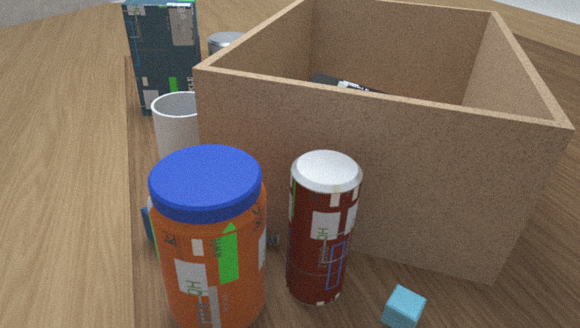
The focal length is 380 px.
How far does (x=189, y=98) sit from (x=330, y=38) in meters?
0.299

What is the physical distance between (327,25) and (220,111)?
39.0cm

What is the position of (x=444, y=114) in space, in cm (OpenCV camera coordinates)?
(11.7, -3.8, 28.8)

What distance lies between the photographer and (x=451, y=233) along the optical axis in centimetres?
34.3

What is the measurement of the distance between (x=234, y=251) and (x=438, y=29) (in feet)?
1.742

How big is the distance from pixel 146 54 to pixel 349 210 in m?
0.427

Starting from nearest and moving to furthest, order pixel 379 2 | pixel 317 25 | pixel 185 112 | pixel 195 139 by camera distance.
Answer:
pixel 195 139 → pixel 185 112 → pixel 379 2 → pixel 317 25

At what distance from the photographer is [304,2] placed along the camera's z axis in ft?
1.965

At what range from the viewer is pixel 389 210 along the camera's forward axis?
350 millimetres

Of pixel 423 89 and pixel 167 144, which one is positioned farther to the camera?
pixel 423 89

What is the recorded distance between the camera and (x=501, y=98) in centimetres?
42.9

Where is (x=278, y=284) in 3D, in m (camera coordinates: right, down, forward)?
(-0.011, 0.112, 0.352)

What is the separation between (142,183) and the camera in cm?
46.9

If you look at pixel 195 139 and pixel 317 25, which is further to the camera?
pixel 317 25

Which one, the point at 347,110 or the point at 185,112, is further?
the point at 185,112

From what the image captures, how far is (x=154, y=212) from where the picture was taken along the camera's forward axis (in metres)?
0.248

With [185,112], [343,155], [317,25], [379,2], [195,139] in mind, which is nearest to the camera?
[343,155]

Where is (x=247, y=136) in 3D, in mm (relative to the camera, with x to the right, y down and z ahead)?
(-40, -26, 354)

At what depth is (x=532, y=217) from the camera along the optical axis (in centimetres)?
44.6

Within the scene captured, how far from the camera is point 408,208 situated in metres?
0.343

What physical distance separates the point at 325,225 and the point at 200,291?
10.0cm

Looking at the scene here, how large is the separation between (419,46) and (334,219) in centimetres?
46.9

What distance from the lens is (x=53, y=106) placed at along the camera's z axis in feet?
6.918
